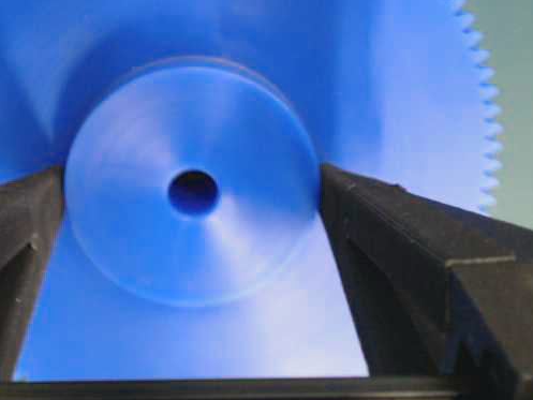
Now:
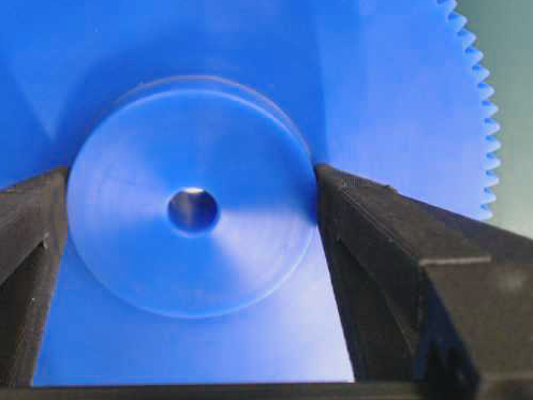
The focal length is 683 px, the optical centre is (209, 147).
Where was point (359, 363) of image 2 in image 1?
on the gripper
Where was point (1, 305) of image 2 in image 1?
on the gripper
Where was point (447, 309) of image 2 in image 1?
on the gripper
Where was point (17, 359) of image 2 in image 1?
on the gripper
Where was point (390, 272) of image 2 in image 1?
on the gripper
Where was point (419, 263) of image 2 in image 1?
on the gripper
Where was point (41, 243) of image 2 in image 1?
on the gripper
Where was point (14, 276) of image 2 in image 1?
on the gripper
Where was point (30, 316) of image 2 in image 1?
on the gripper
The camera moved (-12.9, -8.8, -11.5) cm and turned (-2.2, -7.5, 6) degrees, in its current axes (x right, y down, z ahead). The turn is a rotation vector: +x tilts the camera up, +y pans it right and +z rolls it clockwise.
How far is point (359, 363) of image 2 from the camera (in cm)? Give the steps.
Same point in image 1: it moves with the camera, so can't triangulate
Depth ≈ 13.1 cm
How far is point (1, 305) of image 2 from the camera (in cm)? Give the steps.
Same point in image 1: it moves with the camera, so can't triangulate
Depth ≈ 13.3 cm
